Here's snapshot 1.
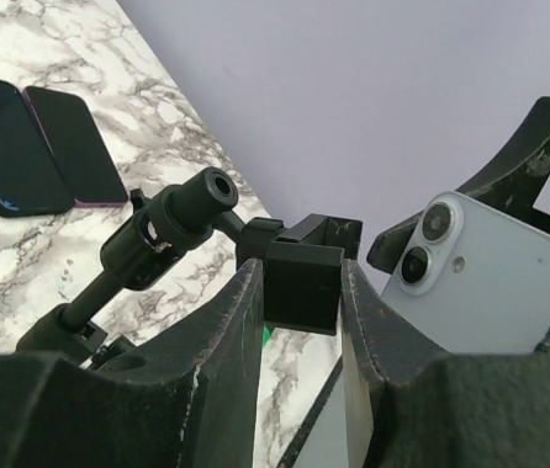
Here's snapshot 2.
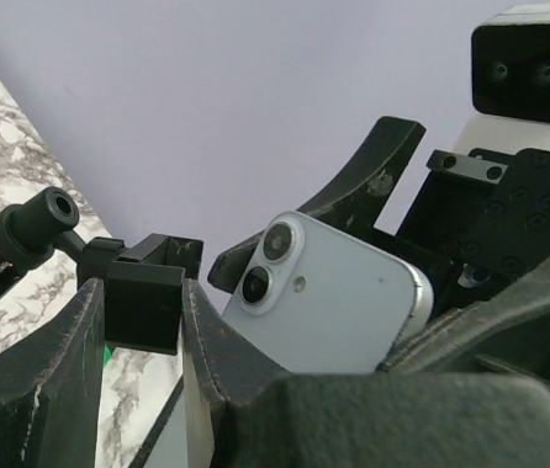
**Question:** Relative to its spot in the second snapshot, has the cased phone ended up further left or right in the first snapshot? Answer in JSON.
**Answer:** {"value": "right"}

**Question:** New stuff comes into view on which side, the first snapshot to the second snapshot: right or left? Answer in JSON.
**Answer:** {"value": "right"}

